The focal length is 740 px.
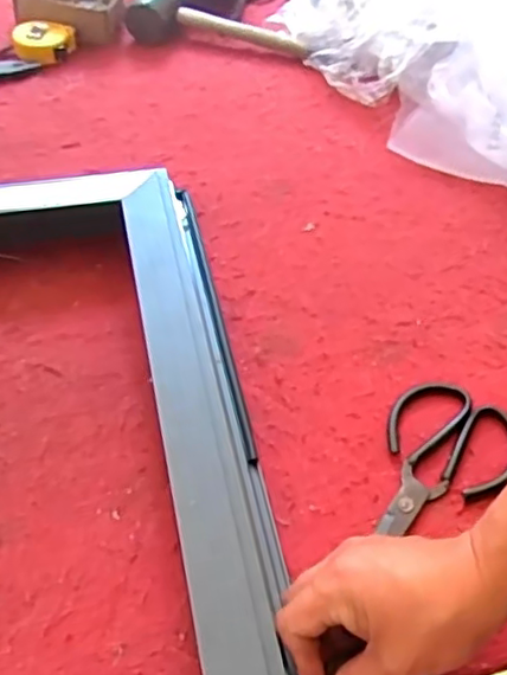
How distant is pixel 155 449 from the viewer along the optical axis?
0.603 meters

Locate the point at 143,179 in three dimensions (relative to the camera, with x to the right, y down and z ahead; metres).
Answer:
(-0.105, -0.153, 0.728)

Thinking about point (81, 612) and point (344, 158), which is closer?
point (81, 612)

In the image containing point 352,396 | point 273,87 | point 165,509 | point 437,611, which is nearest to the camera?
point 437,611

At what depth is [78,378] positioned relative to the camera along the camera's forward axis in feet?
2.168

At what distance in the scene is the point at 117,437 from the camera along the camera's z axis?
61.4 centimetres

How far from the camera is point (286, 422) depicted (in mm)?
624

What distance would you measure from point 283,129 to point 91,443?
48.5 cm

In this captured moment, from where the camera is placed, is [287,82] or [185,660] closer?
[185,660]

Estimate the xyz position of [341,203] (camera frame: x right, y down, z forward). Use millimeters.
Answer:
(98, -148, 806)

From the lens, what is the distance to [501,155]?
83.8 centimetres

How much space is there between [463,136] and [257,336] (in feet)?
1.243

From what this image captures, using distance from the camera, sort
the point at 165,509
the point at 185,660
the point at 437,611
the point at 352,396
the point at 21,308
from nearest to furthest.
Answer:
the point at 437,611 → the point at 185,660 → the point at 165,509 → the point at 352,396 → the point at 21,308

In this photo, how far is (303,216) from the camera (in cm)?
79.3

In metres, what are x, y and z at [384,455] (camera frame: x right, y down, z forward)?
(0.108, 0.097, 0.599)

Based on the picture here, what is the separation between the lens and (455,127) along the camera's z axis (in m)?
0.854

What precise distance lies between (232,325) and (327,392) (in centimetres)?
11.7

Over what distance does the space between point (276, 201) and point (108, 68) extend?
0.340m

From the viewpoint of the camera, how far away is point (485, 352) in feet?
2.208

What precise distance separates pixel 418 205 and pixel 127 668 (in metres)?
0.549

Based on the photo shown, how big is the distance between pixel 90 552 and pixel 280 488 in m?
0.148

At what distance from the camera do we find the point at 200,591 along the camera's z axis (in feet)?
1.519

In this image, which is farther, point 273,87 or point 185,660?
point 273,87
